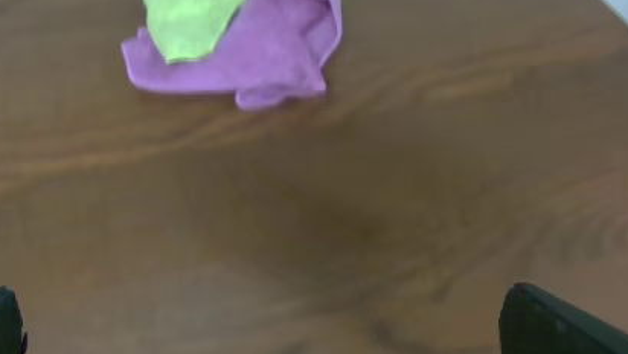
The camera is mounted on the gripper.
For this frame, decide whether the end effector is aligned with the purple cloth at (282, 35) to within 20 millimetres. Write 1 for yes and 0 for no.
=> 0
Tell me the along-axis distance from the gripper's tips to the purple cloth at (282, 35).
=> About 0.378 metres
